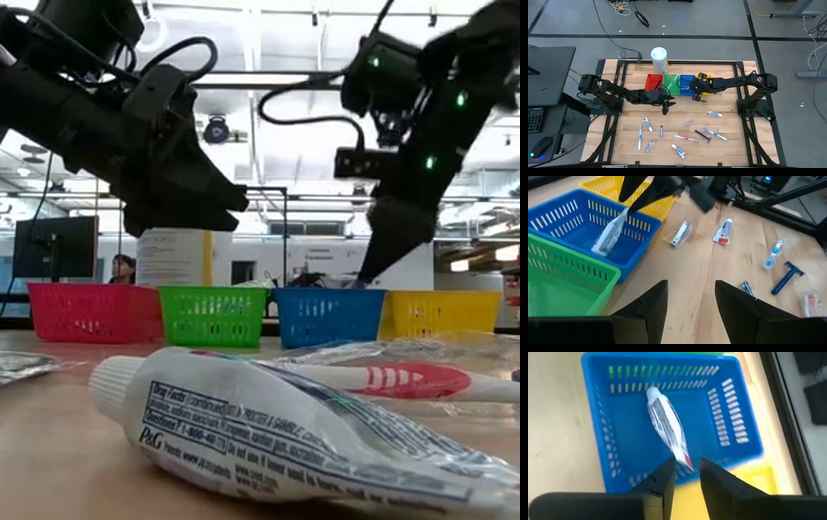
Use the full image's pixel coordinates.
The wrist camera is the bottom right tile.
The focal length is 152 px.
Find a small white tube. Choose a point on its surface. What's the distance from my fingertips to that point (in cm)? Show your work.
Where the fingertips would meet: at (690, 463), depth ≈ 10.9 cm
Small white tube: at (666, 424), depth ≈ 14.6 cm
Ahead = object depth - fingertip depth = 14.6 - 10.9 = 3.7 cm
Right of the fingertips ≈ -2.0 cm
Down from the fingertips ≈ -3.1 cm
Straight-line distance = sqrt(ahead^2 + right^2 + down^2) = sqrt(3.7^2 + (-2.0)^2 + (-3.1)^2) = 5.2 cm
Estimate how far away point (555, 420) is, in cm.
14.6
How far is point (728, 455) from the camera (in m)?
0.190
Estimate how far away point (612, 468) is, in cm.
11.3
